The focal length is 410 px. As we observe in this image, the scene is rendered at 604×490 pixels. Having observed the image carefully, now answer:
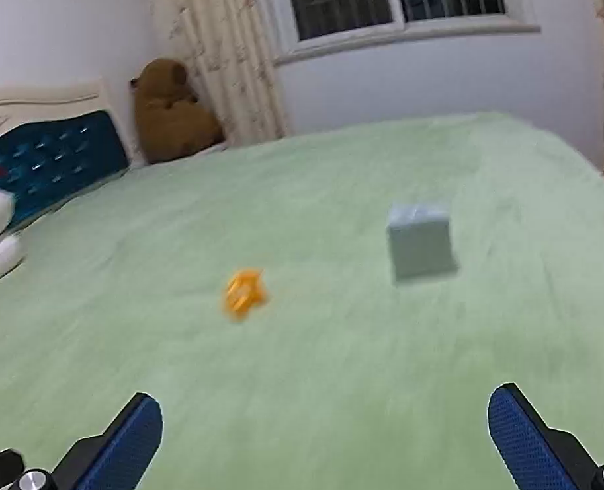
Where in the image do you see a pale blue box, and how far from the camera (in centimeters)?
[420,239], 39.4 centimeters

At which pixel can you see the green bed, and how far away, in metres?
[321,384], 0.277 metres

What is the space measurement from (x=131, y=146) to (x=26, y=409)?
2.166 m

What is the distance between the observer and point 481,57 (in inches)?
72.49

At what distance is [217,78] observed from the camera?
235.1 centimetres

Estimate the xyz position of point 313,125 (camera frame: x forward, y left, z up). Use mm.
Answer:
(2355, -61, 711)

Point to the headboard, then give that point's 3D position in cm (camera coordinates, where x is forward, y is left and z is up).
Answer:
[43, 153], at (164.3, 124.3, 46.6)

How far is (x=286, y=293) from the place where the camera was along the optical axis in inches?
16.97

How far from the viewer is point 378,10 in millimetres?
2153

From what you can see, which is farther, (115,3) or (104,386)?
(115,3)

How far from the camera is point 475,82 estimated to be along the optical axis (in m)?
1.909

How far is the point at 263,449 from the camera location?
0.754 ft

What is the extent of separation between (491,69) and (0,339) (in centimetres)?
226.1

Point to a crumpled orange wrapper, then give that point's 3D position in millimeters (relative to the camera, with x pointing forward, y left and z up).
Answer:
[243,290], at (431, 62, -49)

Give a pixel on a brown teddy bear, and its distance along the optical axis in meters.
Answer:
(172, 111), 2.270 meters

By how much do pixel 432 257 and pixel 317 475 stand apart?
0.259m

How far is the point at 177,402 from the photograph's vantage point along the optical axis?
294 millimetres

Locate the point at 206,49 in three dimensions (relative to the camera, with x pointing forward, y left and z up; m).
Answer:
(2.295, 0.602, 1.228)

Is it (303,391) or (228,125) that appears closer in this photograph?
(303,391)

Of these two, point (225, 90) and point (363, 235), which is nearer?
point (363, 235)

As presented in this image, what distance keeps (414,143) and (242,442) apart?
0.957 meters

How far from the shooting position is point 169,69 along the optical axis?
2.243 meters
